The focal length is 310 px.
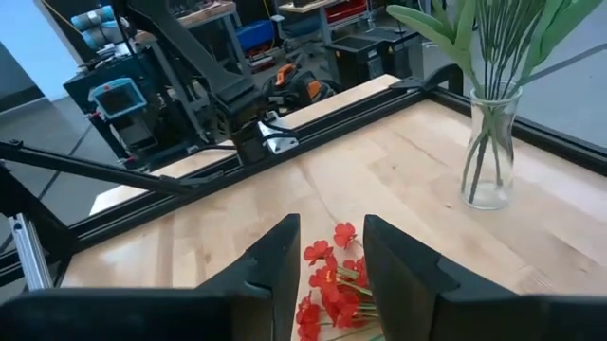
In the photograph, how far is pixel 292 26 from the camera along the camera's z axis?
3.374 meters

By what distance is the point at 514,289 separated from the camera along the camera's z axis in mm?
288

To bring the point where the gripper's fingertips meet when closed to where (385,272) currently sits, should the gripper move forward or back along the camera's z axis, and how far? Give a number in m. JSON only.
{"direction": "back", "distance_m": 0.026}

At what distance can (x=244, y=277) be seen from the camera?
6.1 cm

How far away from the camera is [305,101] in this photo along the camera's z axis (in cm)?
173.4

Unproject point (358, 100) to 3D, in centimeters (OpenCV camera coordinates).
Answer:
(11.5, -15.2, 64.5)

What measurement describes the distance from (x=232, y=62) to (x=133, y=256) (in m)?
2.675

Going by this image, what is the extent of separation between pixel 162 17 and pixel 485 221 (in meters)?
0.562

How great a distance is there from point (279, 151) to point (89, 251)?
0.369m

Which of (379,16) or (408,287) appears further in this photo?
(379,16)

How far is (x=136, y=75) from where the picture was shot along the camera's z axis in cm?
221.6

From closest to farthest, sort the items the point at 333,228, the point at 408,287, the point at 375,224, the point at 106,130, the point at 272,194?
the point at 408,287
the point at 375,224
the point at 333,228
the point at 272,194
the point at 106,130

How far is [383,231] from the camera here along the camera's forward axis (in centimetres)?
8.9

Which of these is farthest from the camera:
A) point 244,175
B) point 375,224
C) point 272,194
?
point 244,175

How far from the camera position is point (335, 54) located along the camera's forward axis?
231.1 cm

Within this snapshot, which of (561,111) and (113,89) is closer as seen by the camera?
(561,111)

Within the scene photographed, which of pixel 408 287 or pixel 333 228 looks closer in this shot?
pixel 408 287

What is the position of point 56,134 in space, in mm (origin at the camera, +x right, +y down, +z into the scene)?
(-3062, -468, 3736)

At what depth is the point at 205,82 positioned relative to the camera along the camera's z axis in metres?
0.493

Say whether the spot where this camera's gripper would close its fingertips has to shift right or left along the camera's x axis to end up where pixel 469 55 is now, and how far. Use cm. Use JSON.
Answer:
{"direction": "right", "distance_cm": 13.2}

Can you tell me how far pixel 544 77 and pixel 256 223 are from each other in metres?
2.628

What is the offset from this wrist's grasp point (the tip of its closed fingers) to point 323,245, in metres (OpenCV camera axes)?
(0.012, 0.067, 0.251)

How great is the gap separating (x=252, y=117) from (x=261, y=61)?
3543 mm

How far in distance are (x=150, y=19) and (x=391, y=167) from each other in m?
0.453

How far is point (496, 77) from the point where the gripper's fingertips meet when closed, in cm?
26.2

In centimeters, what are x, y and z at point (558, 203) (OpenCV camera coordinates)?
(29.1, 3.5, 34.8)

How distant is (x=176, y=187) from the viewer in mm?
534
